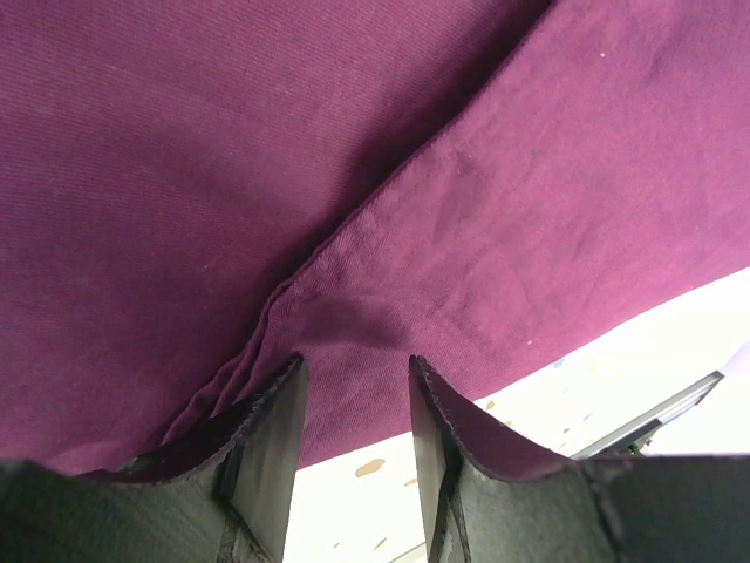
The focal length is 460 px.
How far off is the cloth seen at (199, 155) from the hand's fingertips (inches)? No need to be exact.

3 in

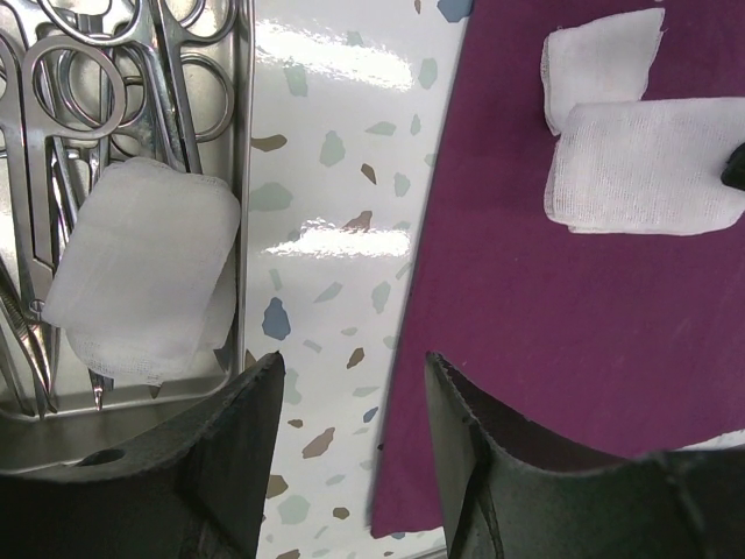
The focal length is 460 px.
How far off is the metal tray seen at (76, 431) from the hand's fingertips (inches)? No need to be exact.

5 in

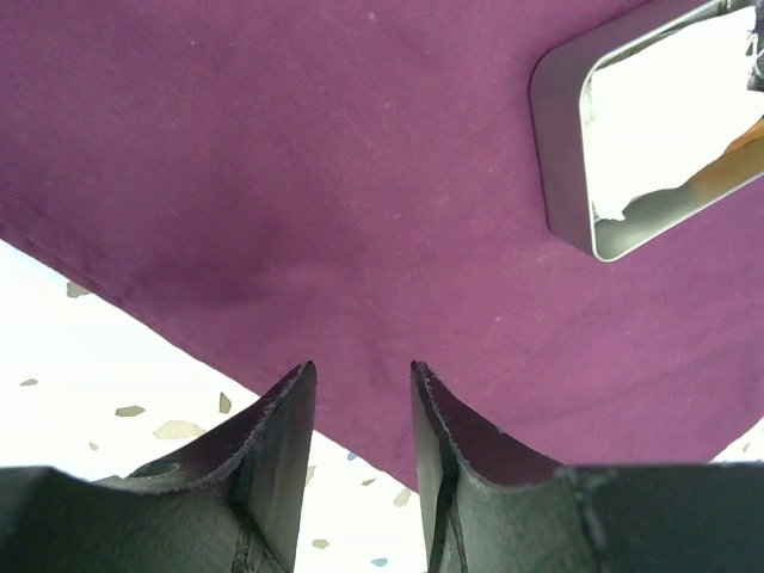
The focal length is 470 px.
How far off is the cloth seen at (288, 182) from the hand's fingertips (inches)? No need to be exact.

3 in

